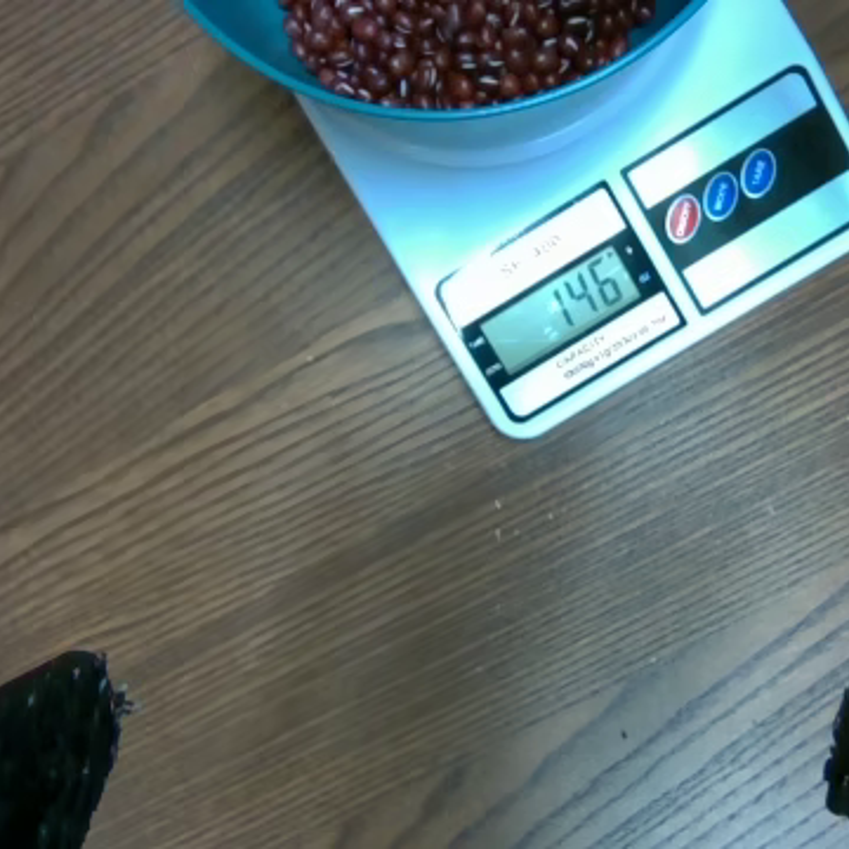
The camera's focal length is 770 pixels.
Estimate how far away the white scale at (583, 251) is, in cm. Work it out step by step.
Actual size ≈ 15.2 cm
Opposite edges: (406, 277), (806, 41)
Size in pixels = √((806 − 406)² + (277 − 41)²) = 464 px
Distance from the camera = focal length × actual size ÷ size in pixels = 770 × 15.2 ÷ 464 = 25.2 cm
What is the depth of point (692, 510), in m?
0.277
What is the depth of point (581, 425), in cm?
27.8
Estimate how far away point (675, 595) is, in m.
0.278
